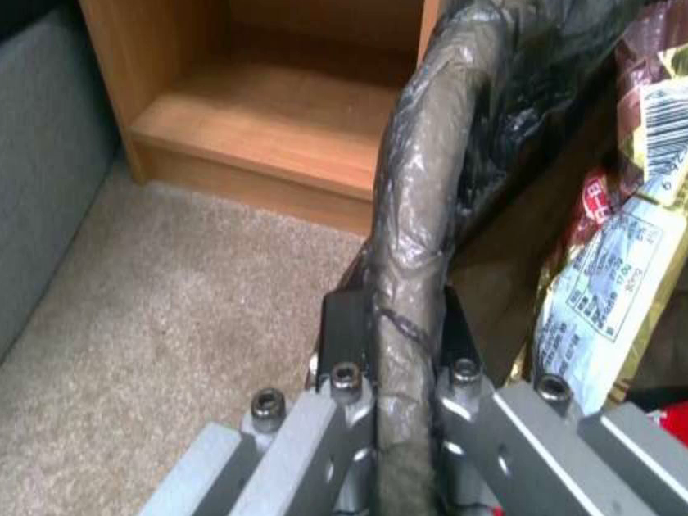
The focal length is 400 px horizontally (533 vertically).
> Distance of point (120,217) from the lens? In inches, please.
21.7in.
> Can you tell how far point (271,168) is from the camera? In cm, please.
Roughly 52.2cm from the viewpoint.
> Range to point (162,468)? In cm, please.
Its depth is about 37.1cm.
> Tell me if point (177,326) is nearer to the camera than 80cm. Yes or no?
Yes.
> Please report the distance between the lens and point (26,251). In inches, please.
I'd say 17.4in.
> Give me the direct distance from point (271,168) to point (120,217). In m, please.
0.219m
